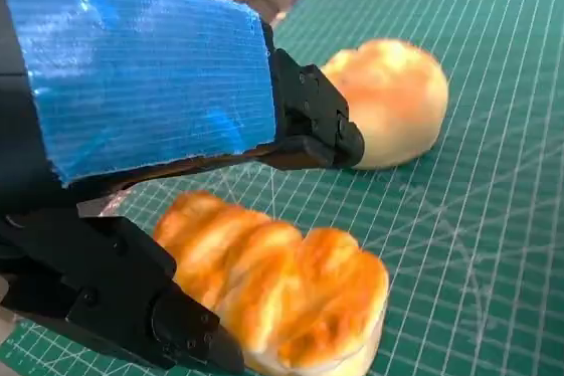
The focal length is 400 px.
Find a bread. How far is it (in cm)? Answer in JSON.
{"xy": [392, 83], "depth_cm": 19.5}
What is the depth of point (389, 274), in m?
0.179
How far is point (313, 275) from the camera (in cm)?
14.4
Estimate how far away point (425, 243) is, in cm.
18.5
